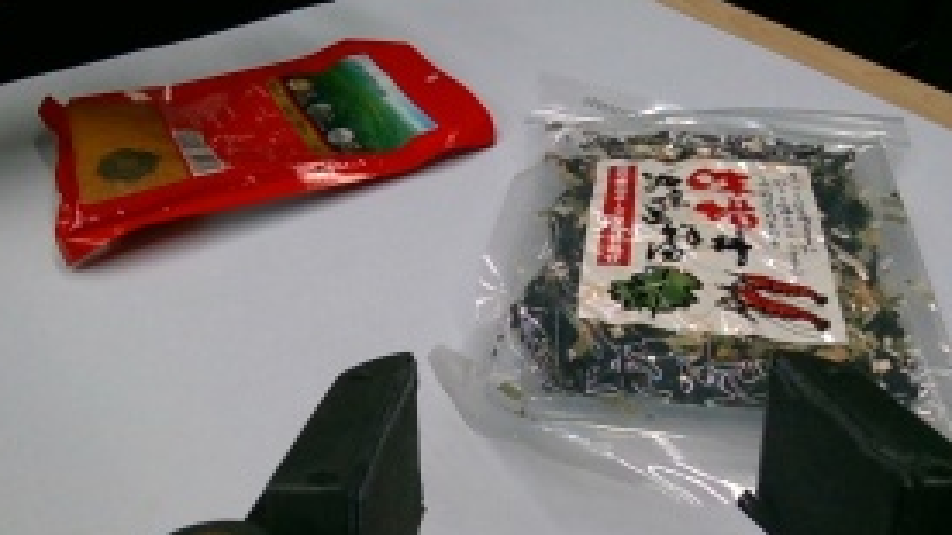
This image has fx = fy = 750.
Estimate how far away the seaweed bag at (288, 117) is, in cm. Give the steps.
Real span ≈ 21.5 cm
Opposite edges: (55, 183), (447, 73)
Span in the image = √((447 − 55)² + (183 − 73)²) = 407 px
Depth = focal length × real span / span in the image = 750 × 21.5 / 407 = 39.6 cm
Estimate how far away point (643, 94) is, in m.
0.428
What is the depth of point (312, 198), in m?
0.373
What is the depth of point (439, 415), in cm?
27.3
